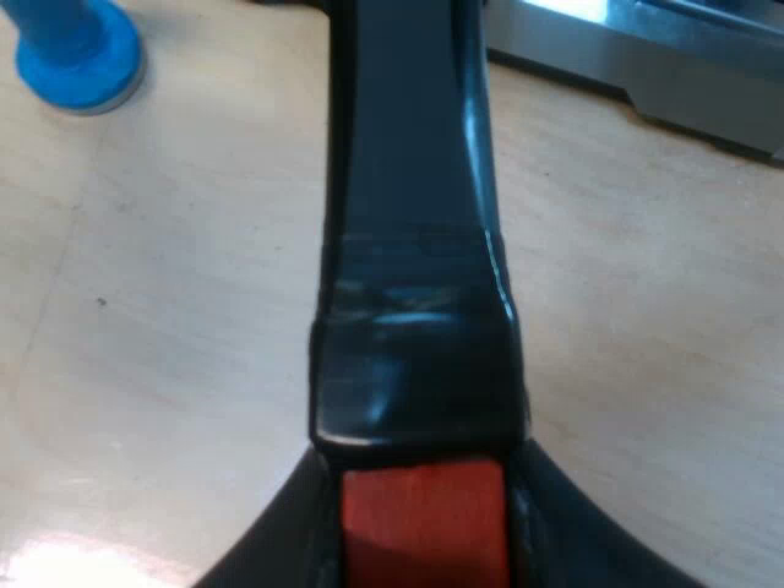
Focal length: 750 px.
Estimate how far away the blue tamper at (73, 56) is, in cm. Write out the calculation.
Real span ≈ 5.2 cm
Edge pixels: (15, 56), (143, 56)
Apparent span = 143 - 15 = 128 px
Depth = focal length * real span / apparent span = 750 * 5.2 / 128 = 30.5 cm
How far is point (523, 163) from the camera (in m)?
0.318
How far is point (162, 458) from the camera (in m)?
0.288
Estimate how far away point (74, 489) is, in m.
0.285
